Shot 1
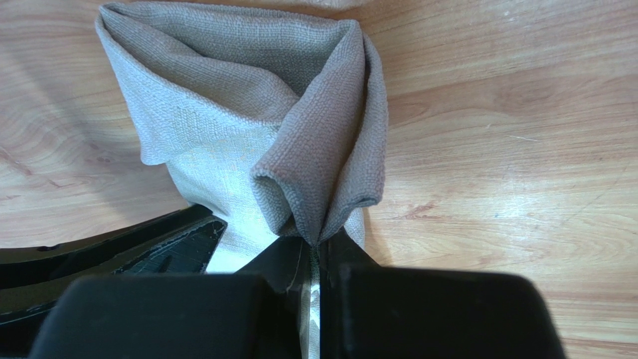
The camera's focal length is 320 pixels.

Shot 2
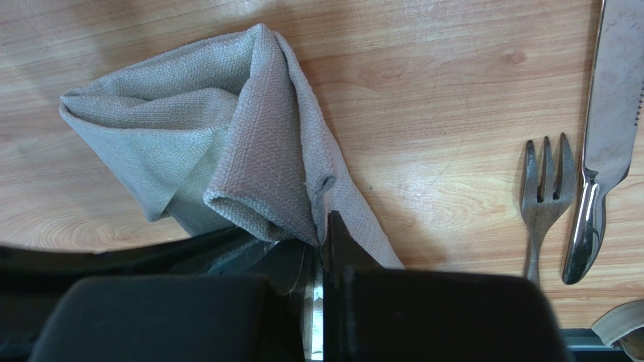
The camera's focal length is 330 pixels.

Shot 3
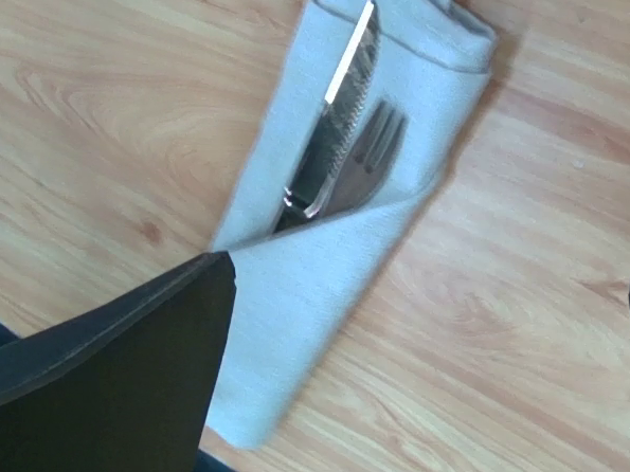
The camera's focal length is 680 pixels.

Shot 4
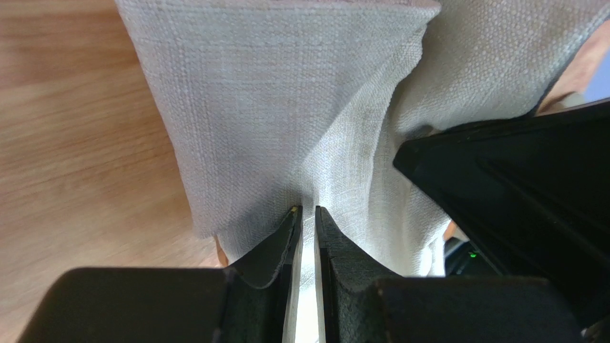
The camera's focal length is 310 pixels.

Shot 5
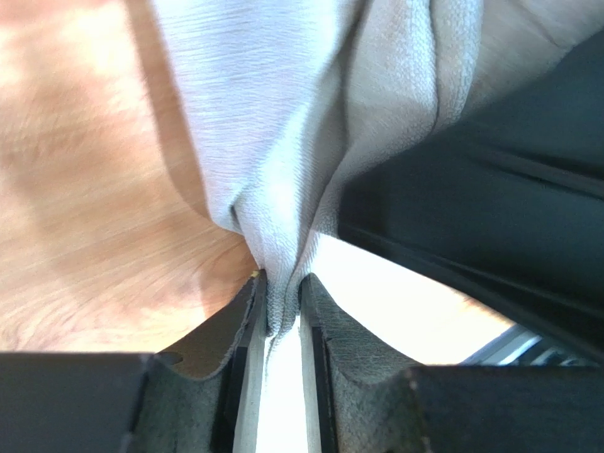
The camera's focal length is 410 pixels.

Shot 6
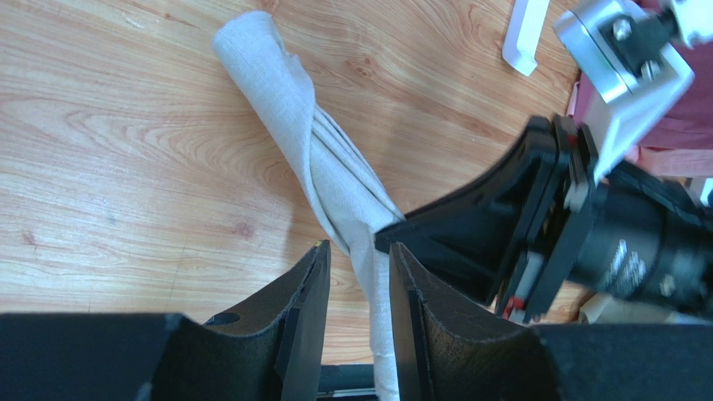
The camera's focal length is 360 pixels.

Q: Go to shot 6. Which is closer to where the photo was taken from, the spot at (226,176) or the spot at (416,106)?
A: The spot at (226,176)
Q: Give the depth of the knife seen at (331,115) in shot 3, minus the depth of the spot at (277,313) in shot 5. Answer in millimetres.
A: 176 millimeters
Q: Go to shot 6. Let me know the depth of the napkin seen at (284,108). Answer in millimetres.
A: Approx. 201 millimeters
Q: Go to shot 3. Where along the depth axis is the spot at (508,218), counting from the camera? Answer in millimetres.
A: Approx. 315 millimeters
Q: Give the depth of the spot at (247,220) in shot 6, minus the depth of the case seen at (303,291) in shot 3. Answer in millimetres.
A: -63 millimeters
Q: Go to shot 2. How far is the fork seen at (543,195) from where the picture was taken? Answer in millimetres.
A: Approx. 161 millimeters
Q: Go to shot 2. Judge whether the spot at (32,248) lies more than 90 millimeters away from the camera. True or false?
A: True
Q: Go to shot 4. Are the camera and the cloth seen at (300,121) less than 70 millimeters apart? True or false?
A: False
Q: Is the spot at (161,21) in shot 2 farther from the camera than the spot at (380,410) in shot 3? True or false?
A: False
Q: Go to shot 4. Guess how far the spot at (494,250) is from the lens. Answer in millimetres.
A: Approx. 103 millimeters
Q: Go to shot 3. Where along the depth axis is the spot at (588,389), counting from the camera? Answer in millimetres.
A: Approx. 315 millimeters
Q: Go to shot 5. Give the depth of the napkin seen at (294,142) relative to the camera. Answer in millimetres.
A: Approx. 132 millimeters
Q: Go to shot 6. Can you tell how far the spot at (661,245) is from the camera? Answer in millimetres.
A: Approx. 161 millimeters
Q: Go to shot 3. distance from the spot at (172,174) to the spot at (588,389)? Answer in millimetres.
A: Approx. 254 millimeters
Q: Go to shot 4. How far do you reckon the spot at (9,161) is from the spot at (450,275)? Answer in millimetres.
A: Approx. 463 millimeters
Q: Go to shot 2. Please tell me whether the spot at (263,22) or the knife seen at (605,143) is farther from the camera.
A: The knife seen at (605,143)
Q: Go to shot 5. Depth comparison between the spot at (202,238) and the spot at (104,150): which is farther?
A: The spot at (202,238)
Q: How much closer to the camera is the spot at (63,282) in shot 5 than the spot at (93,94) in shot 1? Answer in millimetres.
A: 48 millimeters
